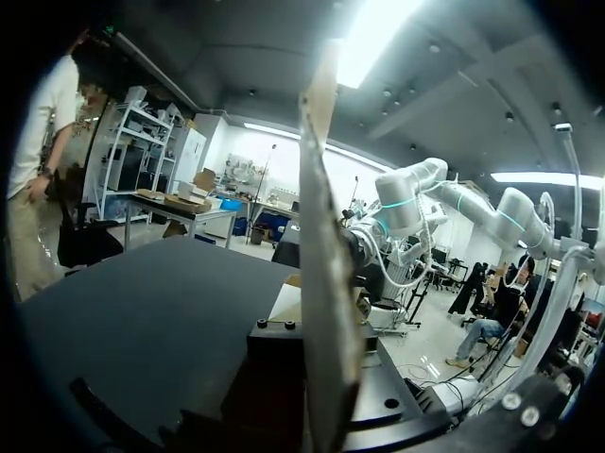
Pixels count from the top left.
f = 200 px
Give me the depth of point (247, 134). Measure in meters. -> 4.385
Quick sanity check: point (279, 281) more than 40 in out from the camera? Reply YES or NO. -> NO
